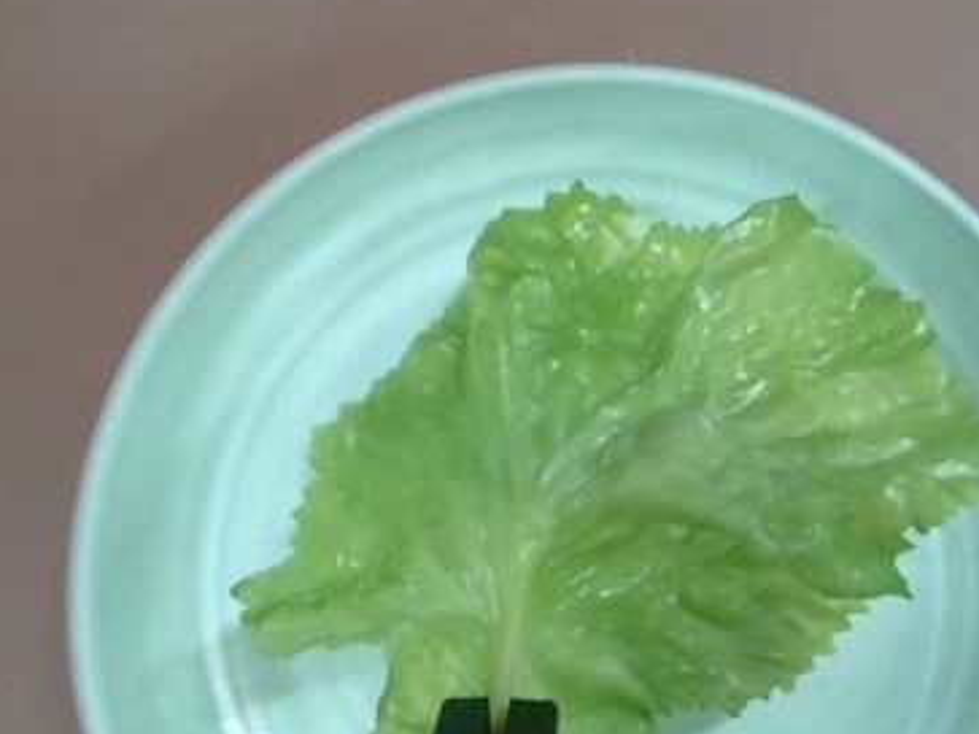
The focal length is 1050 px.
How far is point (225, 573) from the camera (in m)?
0.21
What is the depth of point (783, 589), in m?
0.18
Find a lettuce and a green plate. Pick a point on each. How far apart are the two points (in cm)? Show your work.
Lettuce: pixel (637, 476), depth: about 18.1 cm
Green plate: pixel (217, 384), depth: about 21.2 cm
Difference across the image: about 8.5 cm
Depth difference = 21.2 - 18.1 = 3.1 cm
Total distance = sqrt(difference across the image^2 + depth difference^2) = sqrt(8.5^2 + 3.1^2) = 9.0 cm
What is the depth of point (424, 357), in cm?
19.8
